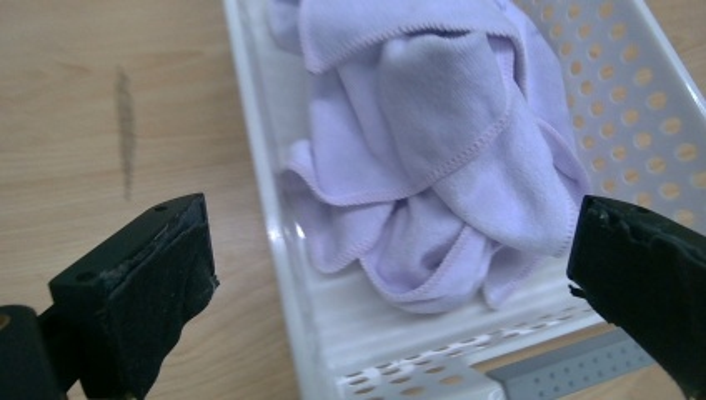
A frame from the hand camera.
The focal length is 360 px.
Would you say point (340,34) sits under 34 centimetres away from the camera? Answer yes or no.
yes
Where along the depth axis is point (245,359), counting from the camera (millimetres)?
around 186 millimetres
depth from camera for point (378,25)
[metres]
around 0.161 metres
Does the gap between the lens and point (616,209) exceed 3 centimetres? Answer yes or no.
yes
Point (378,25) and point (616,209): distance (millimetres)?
around 124 millimetres
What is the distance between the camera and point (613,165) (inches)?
around 8.3 inches
